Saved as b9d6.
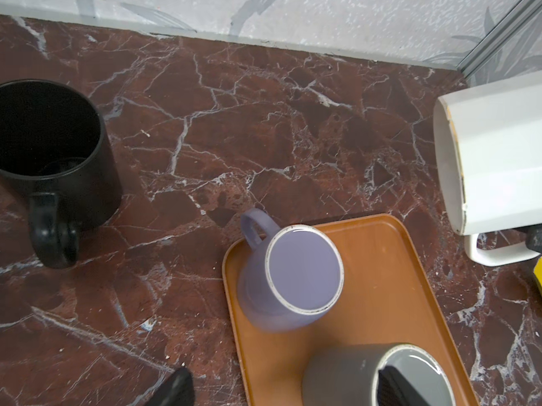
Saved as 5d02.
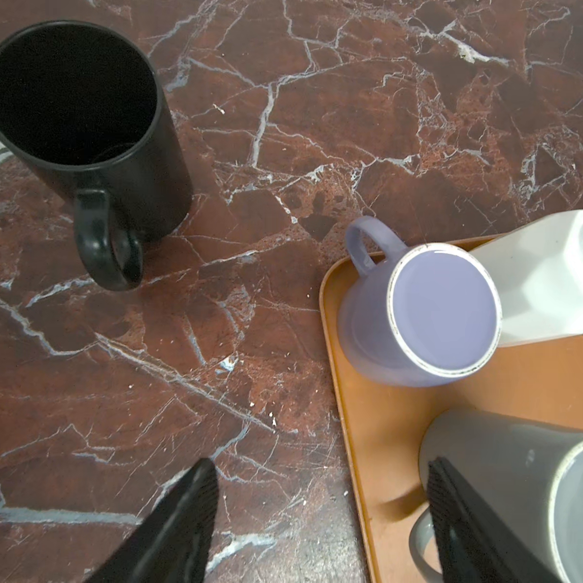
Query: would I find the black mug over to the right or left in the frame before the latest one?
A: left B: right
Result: A: left
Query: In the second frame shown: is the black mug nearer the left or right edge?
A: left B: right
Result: A: left
